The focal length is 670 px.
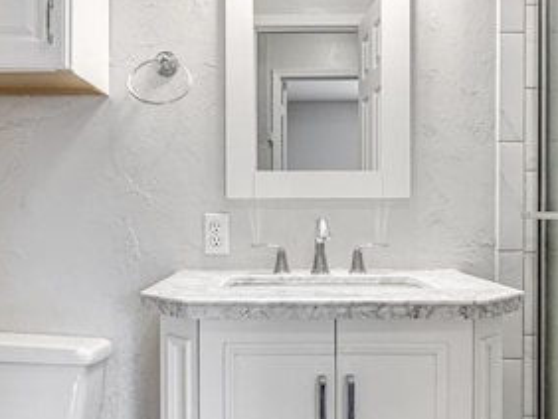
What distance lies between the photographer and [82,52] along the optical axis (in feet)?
5.32

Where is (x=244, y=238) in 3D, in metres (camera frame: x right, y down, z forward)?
(-0.10, 0.08, 1.86)

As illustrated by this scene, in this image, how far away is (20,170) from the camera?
184 cm

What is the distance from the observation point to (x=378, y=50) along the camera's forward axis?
1869 mm

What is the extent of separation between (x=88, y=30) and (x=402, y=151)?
34.2 inches

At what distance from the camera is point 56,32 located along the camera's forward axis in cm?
151

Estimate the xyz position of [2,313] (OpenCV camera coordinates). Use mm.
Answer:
(-772, 293, 1825)

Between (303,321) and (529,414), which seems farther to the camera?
(529,414)

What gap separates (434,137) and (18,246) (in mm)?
1184

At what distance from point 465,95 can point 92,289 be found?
1.16 m

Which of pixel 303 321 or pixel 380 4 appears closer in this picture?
pixel 303 321

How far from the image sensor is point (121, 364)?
1.82 metres

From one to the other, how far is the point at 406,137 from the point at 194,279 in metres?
0.69

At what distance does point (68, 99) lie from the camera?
186 centimetres

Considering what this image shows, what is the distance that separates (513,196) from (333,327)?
84 centimetres

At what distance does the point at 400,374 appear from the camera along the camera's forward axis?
1260 mm

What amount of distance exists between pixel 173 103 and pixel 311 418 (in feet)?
3.24

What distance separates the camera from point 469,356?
4.13 feet

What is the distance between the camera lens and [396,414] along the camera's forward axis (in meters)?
1.26

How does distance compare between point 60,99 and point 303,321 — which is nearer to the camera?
point 303,321

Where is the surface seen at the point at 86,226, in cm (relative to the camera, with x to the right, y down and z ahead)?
(-54, 5, 184)
